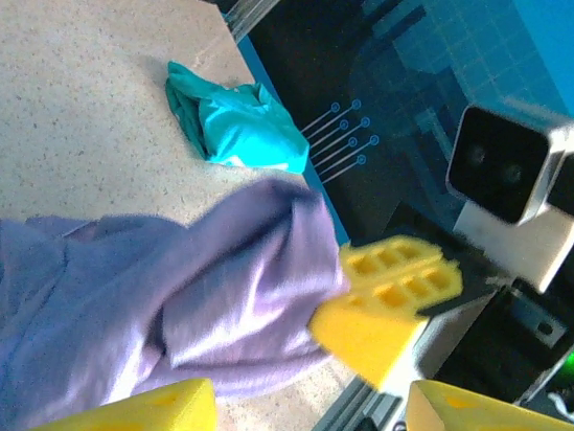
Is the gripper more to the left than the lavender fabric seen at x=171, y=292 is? No.
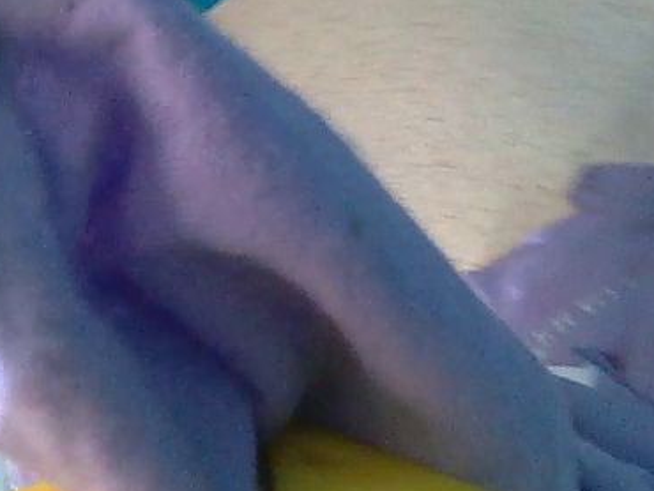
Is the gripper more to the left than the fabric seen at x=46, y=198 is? No.
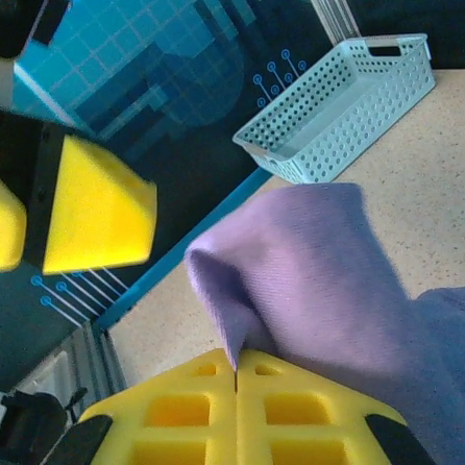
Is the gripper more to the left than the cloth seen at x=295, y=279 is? Yes.
